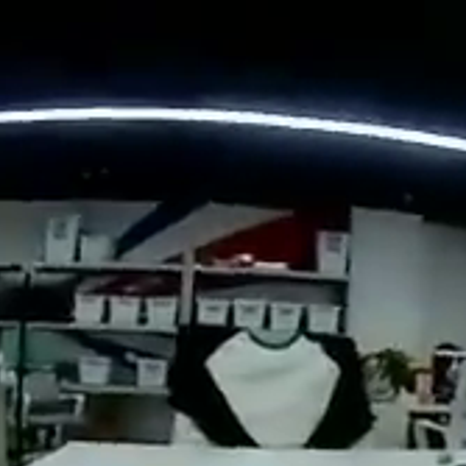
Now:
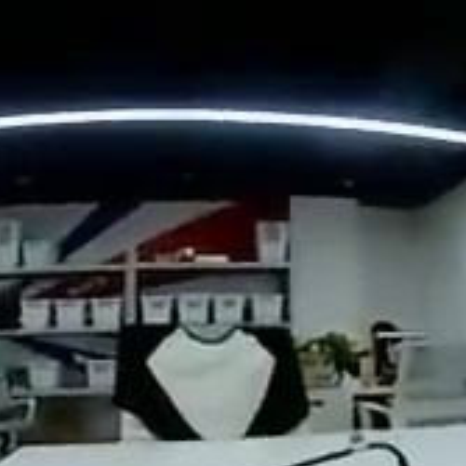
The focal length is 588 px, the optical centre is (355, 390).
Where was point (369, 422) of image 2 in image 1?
[424, 440]
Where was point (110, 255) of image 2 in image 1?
[166, 255]
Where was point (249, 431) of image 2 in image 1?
[310, 441]
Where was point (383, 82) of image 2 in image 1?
[452, 96]
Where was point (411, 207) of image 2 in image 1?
out of view
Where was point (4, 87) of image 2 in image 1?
[68, 80]
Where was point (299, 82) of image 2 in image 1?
[368, 92]
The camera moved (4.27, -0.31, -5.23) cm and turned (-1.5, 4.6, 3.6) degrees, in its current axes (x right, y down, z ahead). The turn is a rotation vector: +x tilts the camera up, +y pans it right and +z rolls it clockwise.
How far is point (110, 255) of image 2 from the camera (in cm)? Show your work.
In image 1: (166, 255)
Lens distortion: too large to triangulate
Depth ~ 466.4 cm
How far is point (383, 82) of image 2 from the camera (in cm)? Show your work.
In image 1: (452, 96)
Lens distortion: too large to triangulate
Depth ~ 339.6 cm
